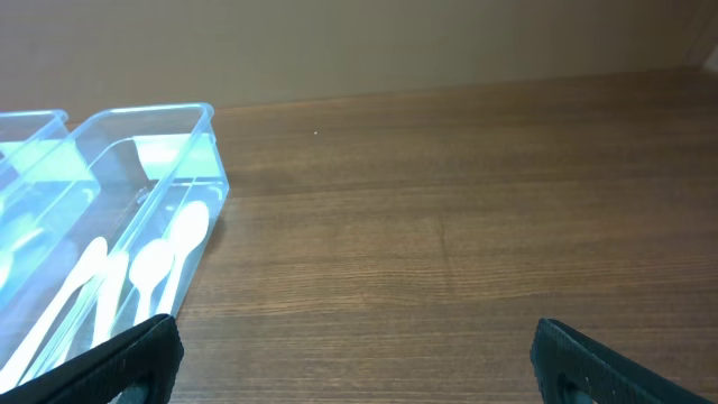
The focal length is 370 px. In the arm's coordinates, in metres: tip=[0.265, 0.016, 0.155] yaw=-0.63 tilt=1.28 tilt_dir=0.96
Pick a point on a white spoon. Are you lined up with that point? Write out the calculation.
White spoon: at (191, 223)
Where the gripper would land if lowered straight down: below the picture
Offset right in the picture ≈ -0.174 m
Offset up in the picture ≈ 0.205 m
Picture right, in the arm's axes = (cos(yaw), sin(yaw)) = (cos(-0.63), sin(-0.63)) = (0.808, -0.589)
Picture up, in the arm's axes = (-sin(yaw), cos(yaw)) = (0.589, 0.808)
Move = offset right × picture right + offset up × picture up = -0.174 × (0.808, -0.589) + 0.205 × (0.589, 0.808) = (-0.020, 0.268) m
Target = tip + move = (0.265, 0.016) + (-0.020, 0.268) = (0.245, 0.284) m
Length of the move = √((-0.020)² + 0.268²) = 0.269 m
Lined up (within 0.02 m)? 0.269 ≥ 0.02, so no
